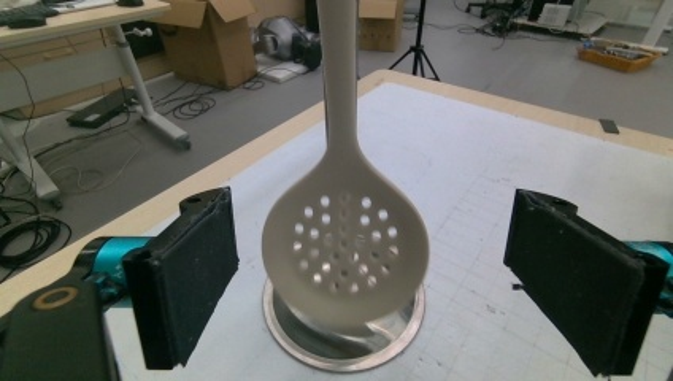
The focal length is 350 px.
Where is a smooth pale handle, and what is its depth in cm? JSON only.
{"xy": [340, 27], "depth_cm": 16.9}
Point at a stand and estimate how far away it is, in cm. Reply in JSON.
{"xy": [416, 50], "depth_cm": 169.5}
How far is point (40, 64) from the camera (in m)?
1.444
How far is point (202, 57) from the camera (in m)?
2.116
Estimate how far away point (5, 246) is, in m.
1.226
